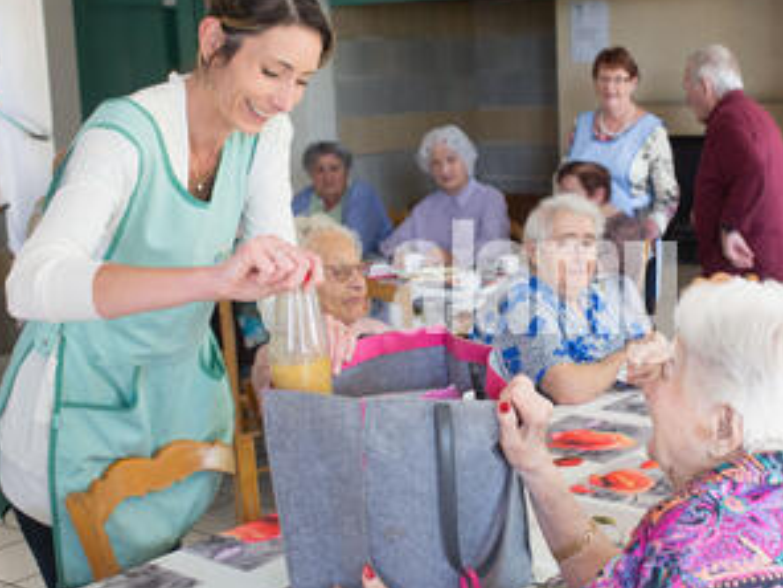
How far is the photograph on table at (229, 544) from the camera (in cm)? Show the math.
Opposite edges: (185, 549), (279, 522)
Real size ≈ 13.9 cm
Size in the image = √((279 − 185)² + (549 − 522)²) = 98 px
Focal length ≈ 1140 px
Depth = focal length × real size ÷ size in the image = 1140 × 13.9 ÷ 98 = 161.7 cm
